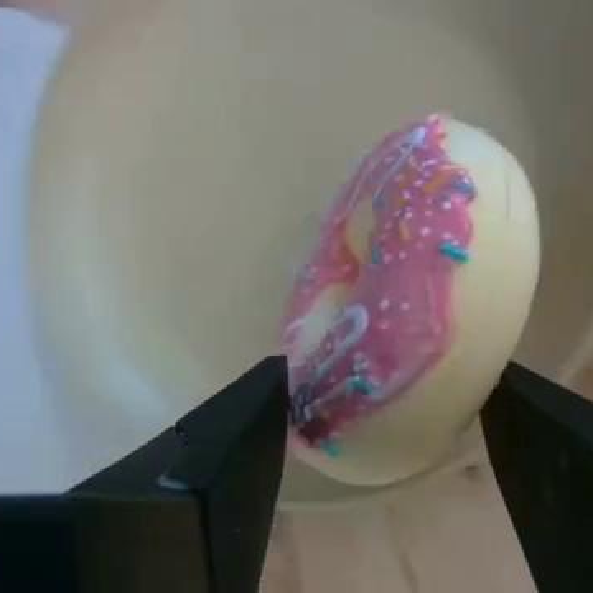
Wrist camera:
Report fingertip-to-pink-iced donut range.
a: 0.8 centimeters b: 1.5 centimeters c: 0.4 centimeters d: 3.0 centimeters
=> d: 3.0 centimeters
